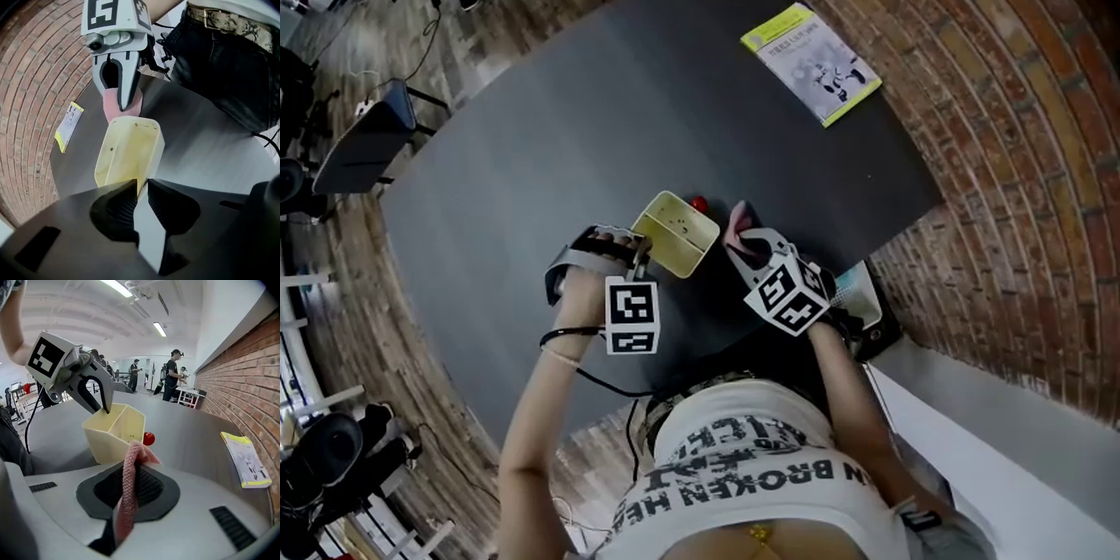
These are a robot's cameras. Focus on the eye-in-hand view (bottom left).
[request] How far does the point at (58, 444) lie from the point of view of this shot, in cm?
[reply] The point at (58, 444) sits about 17.8 cm away.
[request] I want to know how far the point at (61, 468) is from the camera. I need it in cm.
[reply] Estimated at 12.7 cm.
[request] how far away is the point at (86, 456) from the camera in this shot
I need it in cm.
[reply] Somewhere near 17.2 cm.
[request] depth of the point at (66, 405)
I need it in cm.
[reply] The camera is 45.5 cm from the point at (66, 405).
